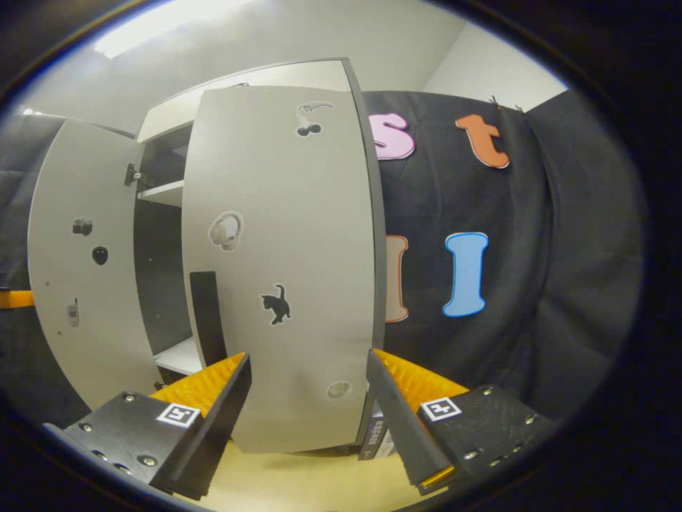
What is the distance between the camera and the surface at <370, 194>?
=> The surface at <370, 194> sits about 33.1 cm away.
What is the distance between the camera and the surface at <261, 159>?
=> The surface at <261, 159> sits about 29.7 cm away.
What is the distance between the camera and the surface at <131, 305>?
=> The surface at <131, 305> sits about 32.8 cm away.
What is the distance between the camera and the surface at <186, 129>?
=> The surface at <186, 129> sits about 36.1 cm away.
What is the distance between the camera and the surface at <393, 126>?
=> The surface at <393, 126> sits about 72.0 cm away.
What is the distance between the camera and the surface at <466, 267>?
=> The surface at <466, 267> sits about 68.6 cm away.
